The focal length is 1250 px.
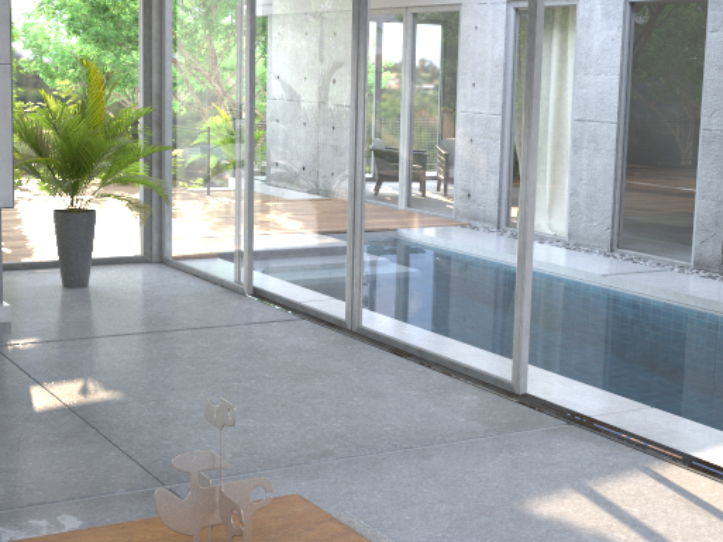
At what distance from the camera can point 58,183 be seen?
9.34m

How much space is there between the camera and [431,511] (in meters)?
4.96

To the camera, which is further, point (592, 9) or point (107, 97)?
point (592, 9)

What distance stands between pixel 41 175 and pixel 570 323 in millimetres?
4259

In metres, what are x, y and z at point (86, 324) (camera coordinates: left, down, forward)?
(1.84, 0.36, 8.35)

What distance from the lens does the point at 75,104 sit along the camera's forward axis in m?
10.5

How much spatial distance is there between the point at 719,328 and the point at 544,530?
184 inches

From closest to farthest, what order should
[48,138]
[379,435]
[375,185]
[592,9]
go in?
[379,435]
[375,185]
[48,138]
[592,9]

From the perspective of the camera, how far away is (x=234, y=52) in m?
9.49

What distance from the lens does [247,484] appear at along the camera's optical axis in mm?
3378

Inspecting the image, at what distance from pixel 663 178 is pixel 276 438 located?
680cm

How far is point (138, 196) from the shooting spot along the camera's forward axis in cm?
1096

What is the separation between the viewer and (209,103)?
996 cm

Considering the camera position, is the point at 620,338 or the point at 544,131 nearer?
the point at 620,338

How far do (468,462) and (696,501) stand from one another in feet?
3.30

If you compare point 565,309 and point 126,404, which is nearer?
point 126,404

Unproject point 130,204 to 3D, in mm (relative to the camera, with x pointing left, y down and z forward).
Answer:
(1767, -507, 9535)

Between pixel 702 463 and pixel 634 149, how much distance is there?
22.0ft

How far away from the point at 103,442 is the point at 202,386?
111cm

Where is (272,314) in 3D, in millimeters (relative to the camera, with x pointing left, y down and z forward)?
(628, 308, 8831)

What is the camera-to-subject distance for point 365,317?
322 inches

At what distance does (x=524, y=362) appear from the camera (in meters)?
6.75

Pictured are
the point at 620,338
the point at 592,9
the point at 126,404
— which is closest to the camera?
the point at 126,404
